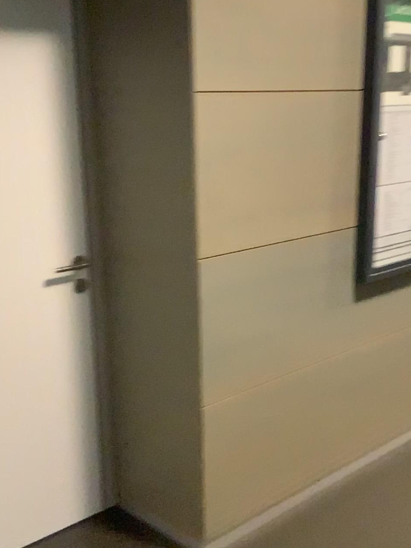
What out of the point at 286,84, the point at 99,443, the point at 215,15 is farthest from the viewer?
the point at 99,443

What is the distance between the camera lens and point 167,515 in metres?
2.52

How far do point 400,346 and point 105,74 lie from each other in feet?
5.50

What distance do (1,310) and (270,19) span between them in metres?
1.29

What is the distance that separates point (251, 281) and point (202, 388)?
0.40 meters

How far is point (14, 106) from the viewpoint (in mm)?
2214

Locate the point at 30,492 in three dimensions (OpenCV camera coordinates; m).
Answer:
(-0.63, 0.78, 2.52)

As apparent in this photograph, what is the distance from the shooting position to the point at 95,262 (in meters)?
2.45

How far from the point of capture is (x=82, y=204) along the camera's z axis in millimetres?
2411

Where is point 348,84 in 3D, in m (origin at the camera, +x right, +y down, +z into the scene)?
(0.50, -0.67, 2.41)

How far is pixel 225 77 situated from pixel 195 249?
54cm

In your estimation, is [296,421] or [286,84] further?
[296,421]

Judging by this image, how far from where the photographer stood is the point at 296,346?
2.54 metres

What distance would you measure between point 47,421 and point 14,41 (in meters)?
1.30

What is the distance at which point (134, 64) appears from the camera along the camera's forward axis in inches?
88.9

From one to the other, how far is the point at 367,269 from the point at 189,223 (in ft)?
2.74

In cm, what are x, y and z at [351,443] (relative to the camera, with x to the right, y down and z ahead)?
(63, 73, 297)

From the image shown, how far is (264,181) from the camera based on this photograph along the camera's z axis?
90.1 inches

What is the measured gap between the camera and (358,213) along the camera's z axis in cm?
259

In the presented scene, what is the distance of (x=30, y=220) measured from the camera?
2.33 metres

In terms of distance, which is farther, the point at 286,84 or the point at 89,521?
the point at 89,521

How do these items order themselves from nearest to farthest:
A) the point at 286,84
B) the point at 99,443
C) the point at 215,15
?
the point at 215,15 → the point at 286,84 → the point at 99,443
